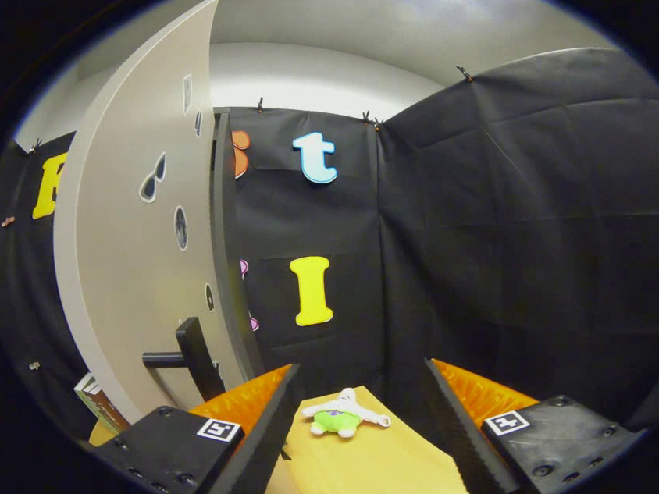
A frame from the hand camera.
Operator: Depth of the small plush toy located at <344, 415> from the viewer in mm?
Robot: 515 millimetres.
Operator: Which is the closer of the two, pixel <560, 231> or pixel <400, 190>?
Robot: Pixel <560, 231>.
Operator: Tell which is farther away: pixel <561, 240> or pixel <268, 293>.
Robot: Pixel <268, 293>.
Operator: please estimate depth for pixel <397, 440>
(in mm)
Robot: 464 millimetres.
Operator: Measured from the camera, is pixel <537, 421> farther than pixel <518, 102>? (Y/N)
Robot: N.
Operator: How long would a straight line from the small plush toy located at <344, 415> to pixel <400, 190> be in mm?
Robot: 939 millimetres.
